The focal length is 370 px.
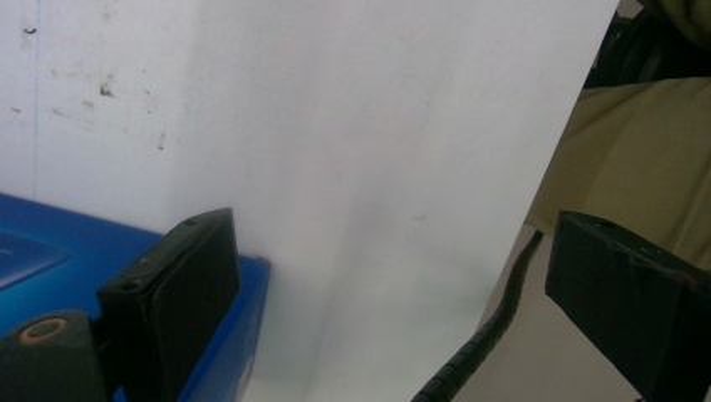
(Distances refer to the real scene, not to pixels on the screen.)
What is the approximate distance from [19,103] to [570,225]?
0.951 ft

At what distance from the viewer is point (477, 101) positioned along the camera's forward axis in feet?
0.665

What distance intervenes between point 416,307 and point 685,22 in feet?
1.251

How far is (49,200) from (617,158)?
0.437 metres

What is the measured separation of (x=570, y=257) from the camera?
87 mm

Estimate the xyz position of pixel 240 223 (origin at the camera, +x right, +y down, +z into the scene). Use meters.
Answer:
(-0.073, 0.014, 0.230)

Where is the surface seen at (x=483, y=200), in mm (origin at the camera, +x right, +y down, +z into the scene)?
(77, -1, 218)

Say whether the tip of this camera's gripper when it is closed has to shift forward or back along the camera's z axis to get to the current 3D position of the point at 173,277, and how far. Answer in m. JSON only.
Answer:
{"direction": "back", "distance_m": 0.046}

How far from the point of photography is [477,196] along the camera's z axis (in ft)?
0.714

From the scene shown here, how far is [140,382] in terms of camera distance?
64 mm

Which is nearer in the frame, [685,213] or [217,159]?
[217,159]

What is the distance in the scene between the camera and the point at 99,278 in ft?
0.581

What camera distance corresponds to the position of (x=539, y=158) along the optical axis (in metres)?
0.210

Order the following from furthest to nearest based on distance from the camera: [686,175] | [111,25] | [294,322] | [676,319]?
[686,175] → [294,322] → [111,25] → [676,319]

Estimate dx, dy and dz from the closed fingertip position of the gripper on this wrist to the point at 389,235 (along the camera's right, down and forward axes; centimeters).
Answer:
(1.2, 1.4, 11.3)

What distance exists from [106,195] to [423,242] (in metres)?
0.202

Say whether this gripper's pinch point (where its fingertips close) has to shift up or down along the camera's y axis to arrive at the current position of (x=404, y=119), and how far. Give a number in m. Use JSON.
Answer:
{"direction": "up", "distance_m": 0.054}

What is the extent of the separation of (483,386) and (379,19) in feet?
3.604

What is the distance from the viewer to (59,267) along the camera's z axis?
17.7 cm

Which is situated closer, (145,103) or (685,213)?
(145,103)

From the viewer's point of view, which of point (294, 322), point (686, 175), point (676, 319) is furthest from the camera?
point (686, 175)

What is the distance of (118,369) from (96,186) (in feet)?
0.684

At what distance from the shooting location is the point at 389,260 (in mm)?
232

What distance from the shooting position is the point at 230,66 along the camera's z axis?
203mm

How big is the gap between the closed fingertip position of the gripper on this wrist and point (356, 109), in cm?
11.1

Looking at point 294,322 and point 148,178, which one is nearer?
point 148,178

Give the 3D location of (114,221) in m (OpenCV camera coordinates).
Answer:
(-0.155, 0.013, 0.232)
